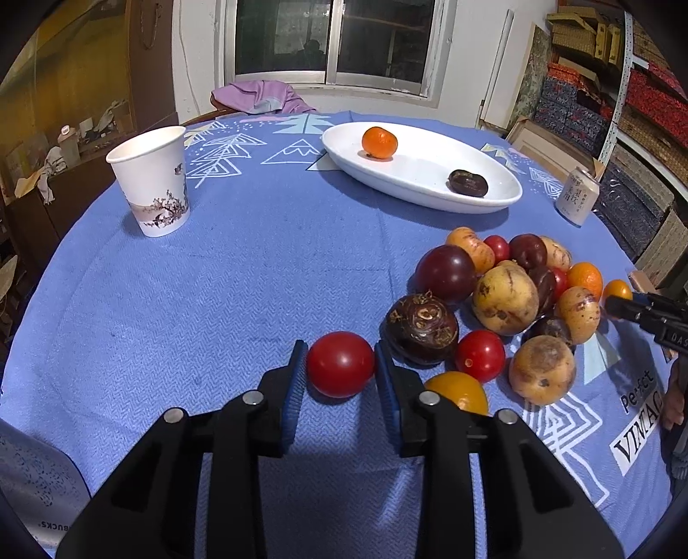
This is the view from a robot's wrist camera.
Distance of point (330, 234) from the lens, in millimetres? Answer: 207
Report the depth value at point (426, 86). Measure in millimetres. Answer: 1136
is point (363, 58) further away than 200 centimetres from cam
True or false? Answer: False.
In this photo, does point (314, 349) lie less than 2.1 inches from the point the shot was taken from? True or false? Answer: False.
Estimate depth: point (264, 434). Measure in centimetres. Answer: 6.6
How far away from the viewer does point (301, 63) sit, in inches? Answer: 40.4
